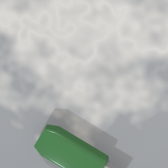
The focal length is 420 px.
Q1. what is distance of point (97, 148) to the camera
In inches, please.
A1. 8.7 in.

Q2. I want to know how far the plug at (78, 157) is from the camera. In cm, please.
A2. 21.5 cm.

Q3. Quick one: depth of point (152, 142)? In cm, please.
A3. 21.3 cm.

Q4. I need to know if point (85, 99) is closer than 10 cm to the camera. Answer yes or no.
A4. No.

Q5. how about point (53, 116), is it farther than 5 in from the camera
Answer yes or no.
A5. Yes.

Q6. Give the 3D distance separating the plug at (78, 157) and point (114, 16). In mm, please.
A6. 75 mm.

